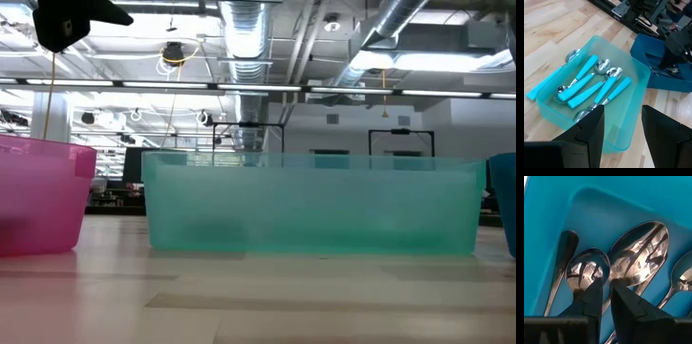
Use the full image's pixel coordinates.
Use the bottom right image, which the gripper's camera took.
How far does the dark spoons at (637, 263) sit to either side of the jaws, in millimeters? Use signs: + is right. 24
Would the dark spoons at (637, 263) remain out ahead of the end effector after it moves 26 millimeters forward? no
